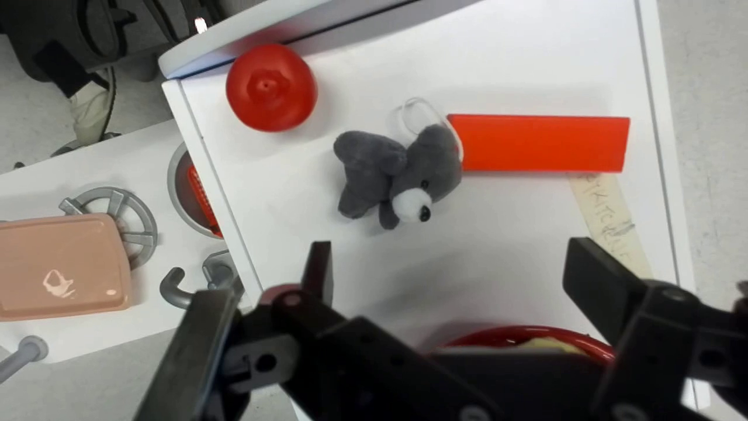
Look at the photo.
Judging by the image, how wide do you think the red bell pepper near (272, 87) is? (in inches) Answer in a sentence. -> I'd estimate 1.5 inches.
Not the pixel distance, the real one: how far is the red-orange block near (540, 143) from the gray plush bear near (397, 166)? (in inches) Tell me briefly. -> Close to 3.2 inches.
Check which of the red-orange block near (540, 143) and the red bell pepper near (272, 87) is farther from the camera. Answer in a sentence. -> It would be the red-orange block.
